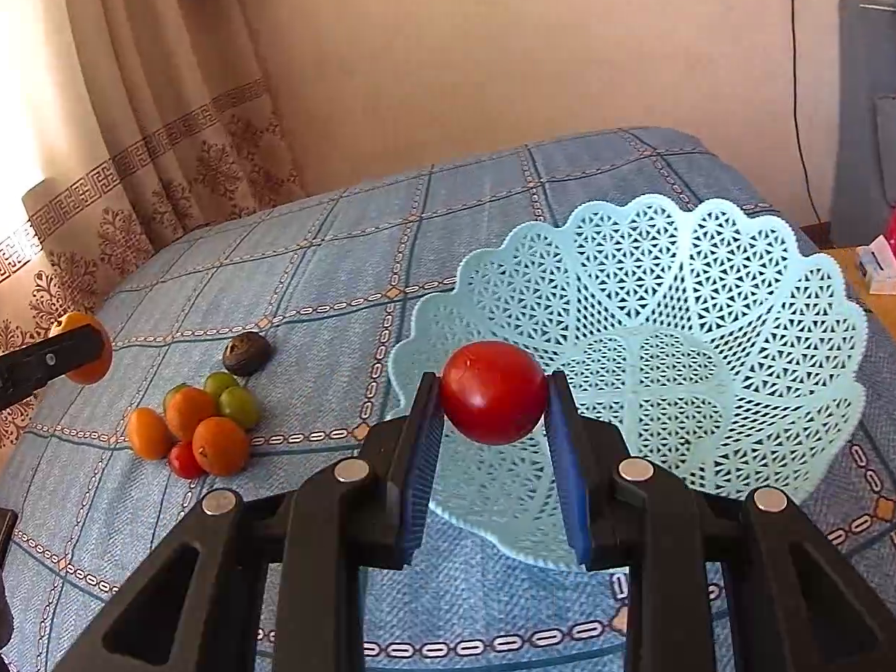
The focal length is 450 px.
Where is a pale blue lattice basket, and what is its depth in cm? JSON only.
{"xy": [694, 330], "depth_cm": 23.5}
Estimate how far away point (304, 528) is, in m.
0.058
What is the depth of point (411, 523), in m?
0.070
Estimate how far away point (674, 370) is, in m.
0.216
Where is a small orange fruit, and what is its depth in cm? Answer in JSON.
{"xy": [220, 443], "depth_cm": 21.7}
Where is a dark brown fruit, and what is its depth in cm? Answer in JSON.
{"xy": [249, 350], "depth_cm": 30.1}
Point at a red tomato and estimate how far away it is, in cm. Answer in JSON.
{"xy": [491, 383], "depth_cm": 10.9}
